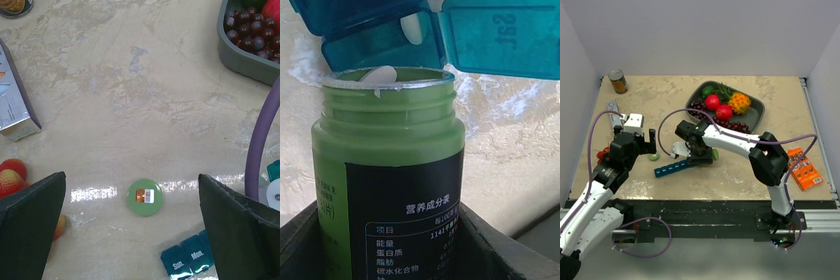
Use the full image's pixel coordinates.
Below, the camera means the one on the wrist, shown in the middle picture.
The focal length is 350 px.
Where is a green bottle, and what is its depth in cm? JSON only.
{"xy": [386, 150], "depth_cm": 9.2}
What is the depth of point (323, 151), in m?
0.10
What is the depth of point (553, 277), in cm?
6.7
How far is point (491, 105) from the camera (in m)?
0.17
